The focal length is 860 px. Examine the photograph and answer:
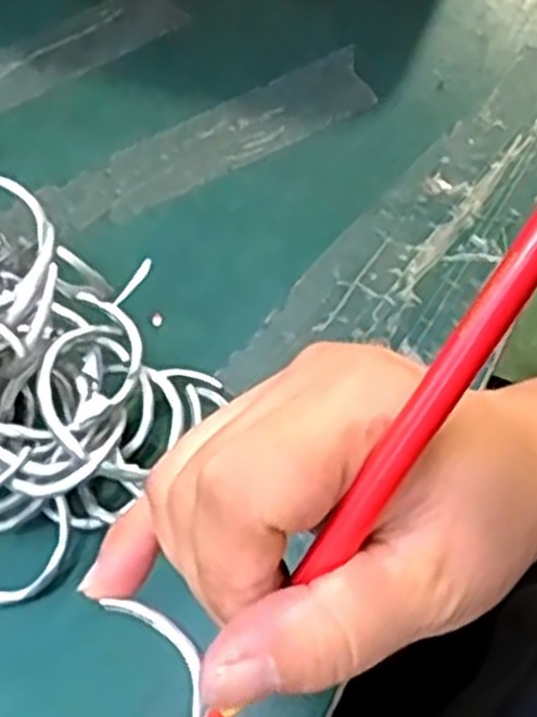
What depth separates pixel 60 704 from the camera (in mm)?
317

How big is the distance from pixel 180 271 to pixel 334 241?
0.240 feet

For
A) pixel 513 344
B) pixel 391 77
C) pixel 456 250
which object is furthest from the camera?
pixel 513 344

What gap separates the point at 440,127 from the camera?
0.430 m

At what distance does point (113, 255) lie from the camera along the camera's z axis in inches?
16.12

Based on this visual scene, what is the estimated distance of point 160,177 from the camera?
429 millimetres

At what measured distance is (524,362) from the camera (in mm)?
1156

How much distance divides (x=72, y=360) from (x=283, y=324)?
9.2 cm

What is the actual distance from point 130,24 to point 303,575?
14.92 inches

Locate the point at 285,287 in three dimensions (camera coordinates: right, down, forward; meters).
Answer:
(0.008, -0.033, 0.397)

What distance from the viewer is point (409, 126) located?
16.98 inches

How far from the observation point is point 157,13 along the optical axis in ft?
1.575

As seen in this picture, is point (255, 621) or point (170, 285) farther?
point (170, 285)

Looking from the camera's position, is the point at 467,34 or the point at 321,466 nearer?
the point at 321,466

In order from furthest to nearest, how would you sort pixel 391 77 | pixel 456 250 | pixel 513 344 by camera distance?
1. pixel 513 344
2. pixel 391 77
3. pixel 456 250

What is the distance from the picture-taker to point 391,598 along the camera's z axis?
7.38 inches

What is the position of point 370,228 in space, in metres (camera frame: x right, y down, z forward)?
(0.049, -0.062, 0.406)

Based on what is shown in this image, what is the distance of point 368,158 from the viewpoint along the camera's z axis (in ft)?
1.390

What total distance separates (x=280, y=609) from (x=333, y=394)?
44mm

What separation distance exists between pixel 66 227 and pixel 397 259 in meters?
0.160

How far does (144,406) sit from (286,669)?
193 mm

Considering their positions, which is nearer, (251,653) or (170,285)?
(251,653)

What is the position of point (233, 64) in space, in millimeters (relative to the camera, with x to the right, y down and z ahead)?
(-19, -159, 456)
